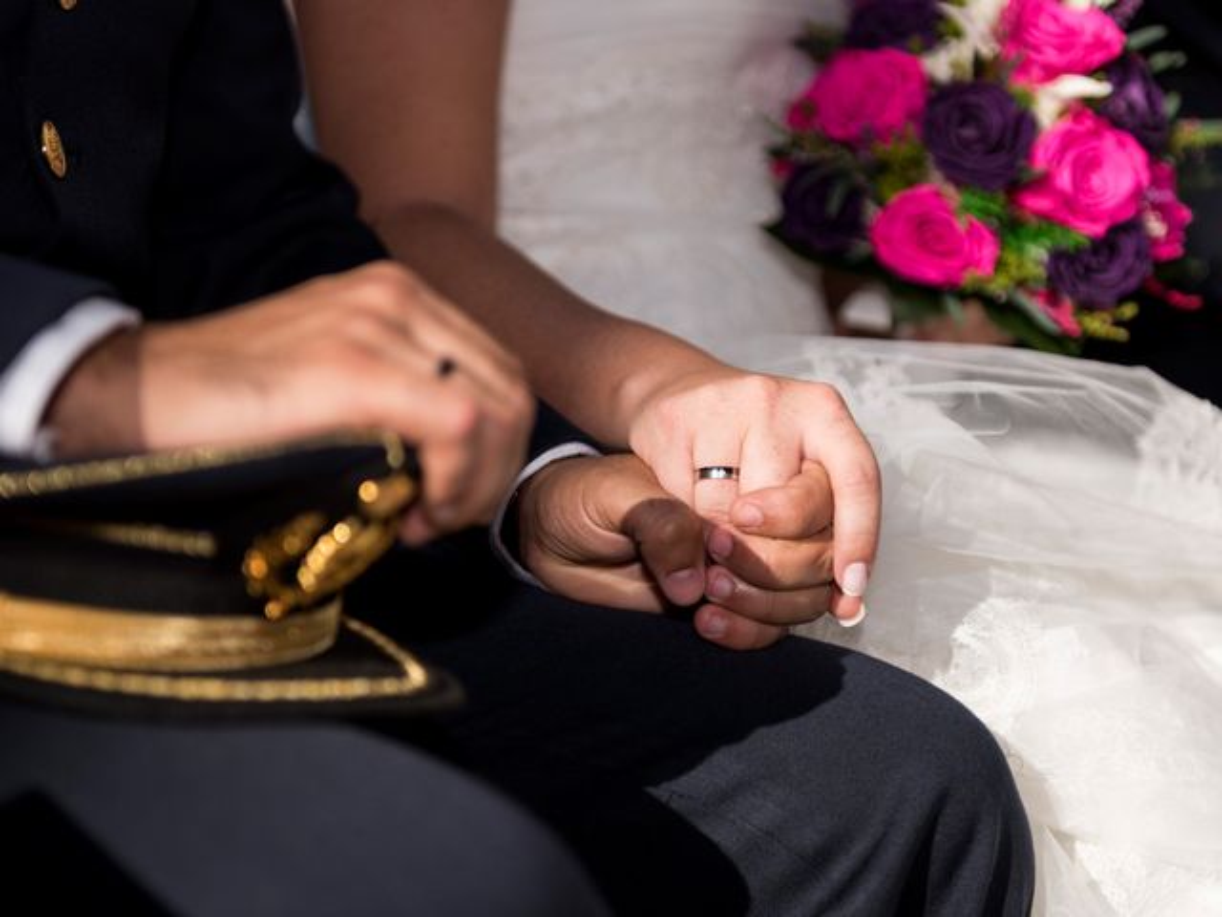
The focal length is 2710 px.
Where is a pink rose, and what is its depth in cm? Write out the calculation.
Position in the image: (1087, 174)
Edge pixels: (1014, 193), (1148, 165)
Size in the image = √((1148 - 1014)² + (193 - 165)²) = 137 px
Physical size ≈ 7.5 cm
Depth = focal length · physical size / size in the image = 2710 · 7.5 / 137 = 148.4 cm
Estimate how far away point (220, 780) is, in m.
0.814
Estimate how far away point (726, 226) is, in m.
1.534
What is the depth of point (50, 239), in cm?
102.8
